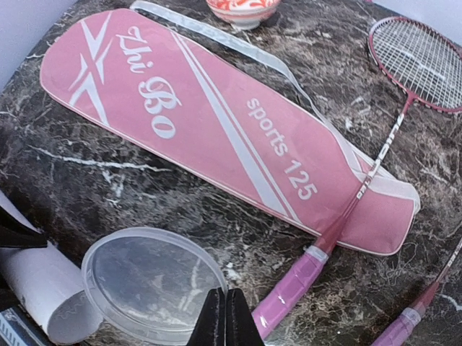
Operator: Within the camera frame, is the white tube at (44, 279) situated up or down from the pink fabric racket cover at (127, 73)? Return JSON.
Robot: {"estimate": "down"}
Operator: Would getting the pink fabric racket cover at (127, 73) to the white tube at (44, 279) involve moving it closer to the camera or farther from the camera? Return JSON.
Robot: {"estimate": "closer"}
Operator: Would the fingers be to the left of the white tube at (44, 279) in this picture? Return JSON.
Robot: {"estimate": false}
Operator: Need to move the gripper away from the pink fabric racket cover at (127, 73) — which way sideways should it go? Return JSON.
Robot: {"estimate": "right"}
